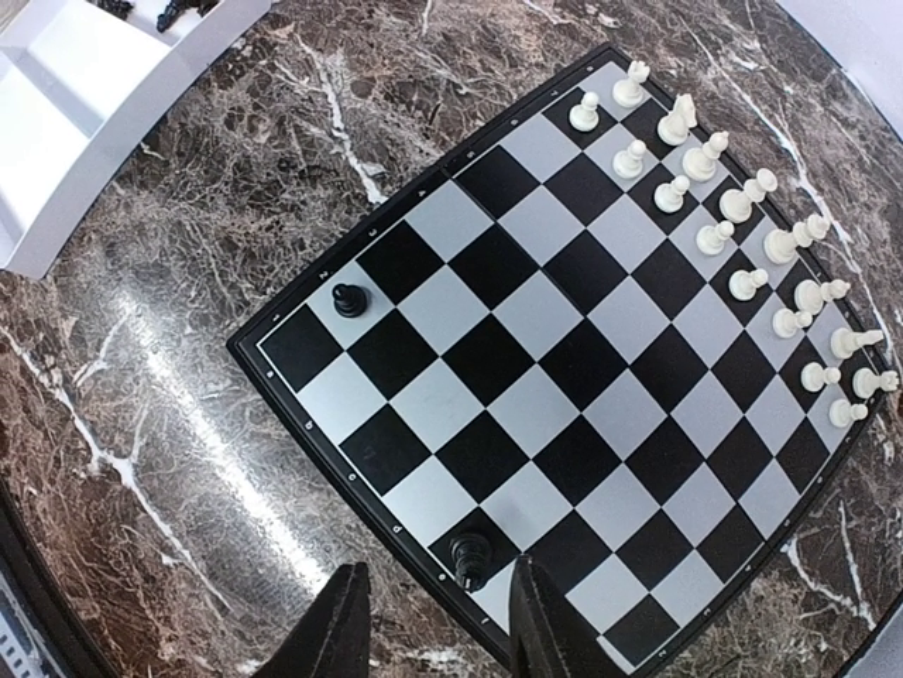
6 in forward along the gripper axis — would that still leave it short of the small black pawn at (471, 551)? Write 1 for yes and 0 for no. 0
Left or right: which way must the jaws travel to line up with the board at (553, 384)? Right, as far as I can tell.
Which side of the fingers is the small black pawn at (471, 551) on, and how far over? Roughly 1.5 cm right.
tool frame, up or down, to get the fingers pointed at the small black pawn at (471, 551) The gripper should go down.
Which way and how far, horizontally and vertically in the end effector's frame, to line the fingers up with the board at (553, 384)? It's 5.2 cm right and 2.5 cm down.
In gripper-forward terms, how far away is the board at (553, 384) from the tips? Still 12.6 cm.
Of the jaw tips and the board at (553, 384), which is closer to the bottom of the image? The jaw tips are nearer the bottom of the image than the board at (553, 384).
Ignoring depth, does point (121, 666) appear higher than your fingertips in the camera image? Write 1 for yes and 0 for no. 0.
